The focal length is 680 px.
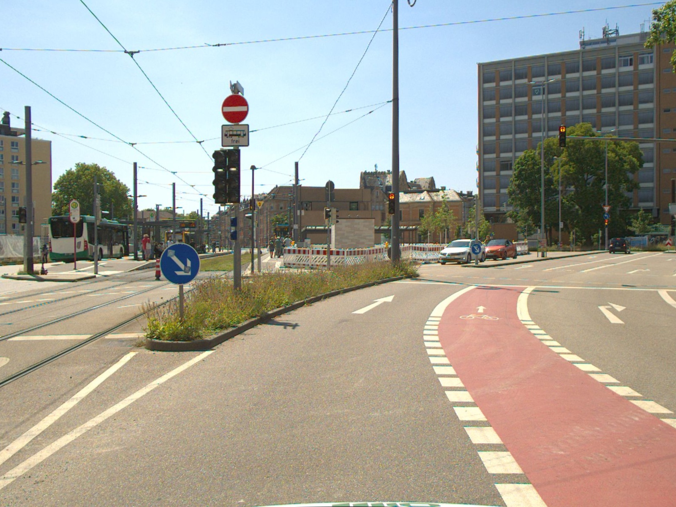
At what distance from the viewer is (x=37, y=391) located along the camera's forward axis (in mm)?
7135

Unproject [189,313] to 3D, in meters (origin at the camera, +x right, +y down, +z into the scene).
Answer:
(-2.52, 0.97, 11.68)

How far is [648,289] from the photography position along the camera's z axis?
22707 millimetres

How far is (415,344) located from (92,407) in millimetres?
5245

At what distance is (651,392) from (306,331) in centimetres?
599

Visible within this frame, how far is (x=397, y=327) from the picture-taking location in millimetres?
12414

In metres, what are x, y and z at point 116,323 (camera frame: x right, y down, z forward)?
(-4.25, 1.28, 13.18)

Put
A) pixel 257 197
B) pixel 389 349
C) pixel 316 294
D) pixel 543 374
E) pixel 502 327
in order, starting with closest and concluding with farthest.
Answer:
pixel 543 374, pixel 389 349, pixel 502 327, pixel 316 294, pixel 257 197

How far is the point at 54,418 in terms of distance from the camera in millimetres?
6023

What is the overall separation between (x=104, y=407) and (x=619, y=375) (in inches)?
229

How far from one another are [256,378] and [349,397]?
1.40 m

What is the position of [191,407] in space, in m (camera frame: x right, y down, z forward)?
(-1.38, 1.38, 6.48)

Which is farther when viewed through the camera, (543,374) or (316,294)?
(316,294)

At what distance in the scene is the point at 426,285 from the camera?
23272 millimetres

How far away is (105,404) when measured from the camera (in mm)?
6546

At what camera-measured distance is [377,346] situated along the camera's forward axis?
1013cm

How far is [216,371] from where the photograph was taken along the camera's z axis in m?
8.23

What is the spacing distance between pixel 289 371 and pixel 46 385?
267cm

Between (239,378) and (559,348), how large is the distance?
4990mm

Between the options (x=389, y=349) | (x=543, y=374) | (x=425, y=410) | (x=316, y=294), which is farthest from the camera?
(x=316, y=294)

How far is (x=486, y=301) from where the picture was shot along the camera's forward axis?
1775 centimetres

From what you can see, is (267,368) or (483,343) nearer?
(267,368)

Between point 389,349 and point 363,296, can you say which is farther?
point 363,296
